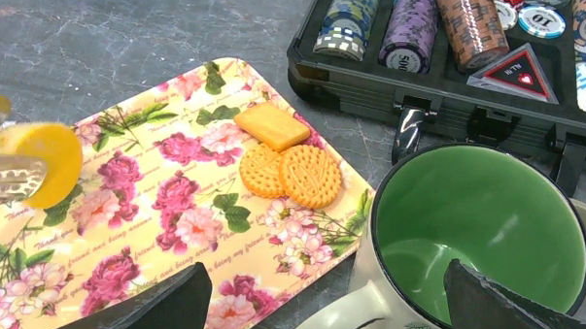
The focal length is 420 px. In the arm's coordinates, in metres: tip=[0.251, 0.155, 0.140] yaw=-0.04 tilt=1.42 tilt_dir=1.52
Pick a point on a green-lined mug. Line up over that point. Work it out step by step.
Green-lined mug: at (480, 219)
Where the gripper would land: (322, 308)
Offset right in the picture ≈ 0.095 m
Offset up in the picture ≈ 0.069 m
Picture right, in the arm's axes = (cos(yaw), sin(yaw)) = (cos(-0.04), sin(-0.04)) = (0.999, -0.040)
Picture up, in the arm's axes = (-sin(yaw), cos(yaw)) = (0.040, 0.999)
Move = offset right × picture right + offset up × picture up = 0.095 × (0.999, -0.040) + 0.069 × (0.040, 0.999) = (0.098, 0.065) m
New position = tip + move = (0.251, 0.155) + (0.098, 0.065) = (0.349, 0.220) m
Distance to move = √(0.098² + 0.065²) = 0.118 m
Lined up before moving (within 0.02 m)? 0.118 ≥ 0.02, so no
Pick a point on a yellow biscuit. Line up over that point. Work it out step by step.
Yellow biscuit: at (45, 154)
Where the gripper would land: (322, 308)
Offset right in the picture ≈ -0.168 m
Offset up in the picture ≈ 0.105 m
Picture right, in the arm's axes = (cos(yaw), sin(yaw)) = (cos(-0.04), sin(-0.04)) = (0.999, -0.040)
Picture up, in the arm's axes = (-sin(yaw), cos(yaw)) = (0.040, 0.999)
Move = offset right × picture right + offset up × picture up = -0.168 × (0.999, -0.040) + 0.105 × (0.040, 0.999) = (-0.164, 0.112) m
New position = tip + move = (0.251, 0.155) + (-0.164, 0.112) = (0.087, 0.267) m
Distance to move = √((-0.164)² + 0.112²) = 0.199 m
Lined up before moving (within 0.02 m)? 0.199 ≥ 0.02, so no
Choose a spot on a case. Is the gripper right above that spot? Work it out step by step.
Case: at (329, 83)
Where the gripper would land: (322, 308)
Offset right in the picture ≈ 0.006 m
Offset up in the picture ≈ 0.199 m
Picture right, in the arm's axes = (cos(yaw), sin(yaw)) = (cos(-0.04), sin(-0.04)) = (0.999, -0.040)
Picture up, in the arm's axes = (-sin(yaw), cos(yaw)) = (0.040, 0.999)
Move = offset right × picture right + offset up × picture up = 0.006 × (0.999, -0.040) + 0.199 × (0.040, 0.999) = (0.014, 0.199) m
New position = tip + move = (0.251, 0.155) + (0.014, 0.199) = (0.265, 0.354) m
Distance to move = √(0.014² + 0.199²) = 0.199 m
Lined up (within 0.02 m)? 0.199 ≥ 0.02, so no
